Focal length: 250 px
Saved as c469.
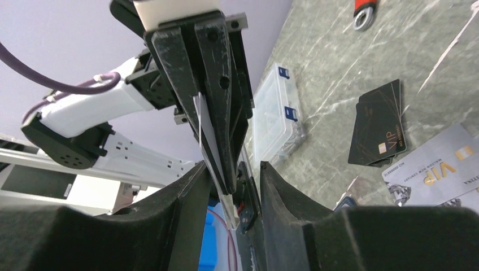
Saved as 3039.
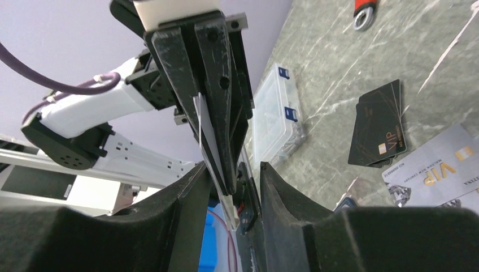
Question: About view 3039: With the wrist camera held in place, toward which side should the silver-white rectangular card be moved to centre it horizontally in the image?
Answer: Left

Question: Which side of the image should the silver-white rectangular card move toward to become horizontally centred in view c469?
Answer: Left

